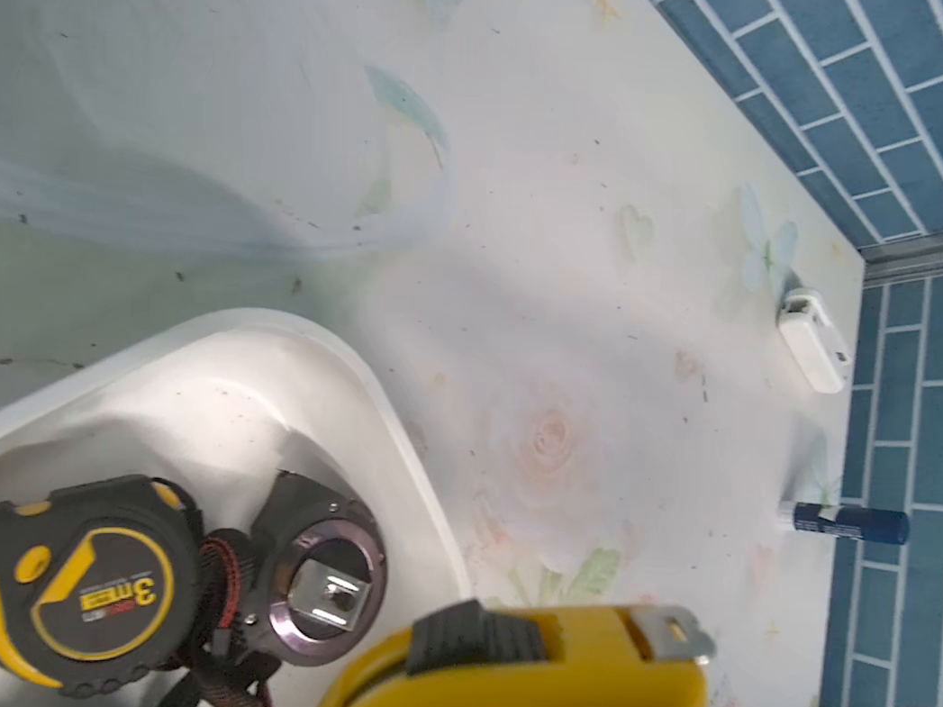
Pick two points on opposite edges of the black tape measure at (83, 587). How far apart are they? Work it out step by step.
Physical size: about 6.2 cm
Edges: (63, 489), (105, 691)
Size in the image = sqrt((105 - 63)^2 + (691 - 489)^2) = 206 px
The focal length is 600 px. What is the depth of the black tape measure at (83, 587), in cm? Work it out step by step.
Distance from the camera = focal length * physical size / size in the image = 600 * 6.2 / 206 = 18.1 cm
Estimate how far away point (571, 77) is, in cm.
37.8
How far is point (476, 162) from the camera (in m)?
0.33
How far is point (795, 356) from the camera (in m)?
0.58
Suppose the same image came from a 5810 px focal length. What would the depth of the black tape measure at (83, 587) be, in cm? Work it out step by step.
Distance from the camera = focal length * physical size / size in the image = 5810 * 6.2 / 206 = 174.9 cm
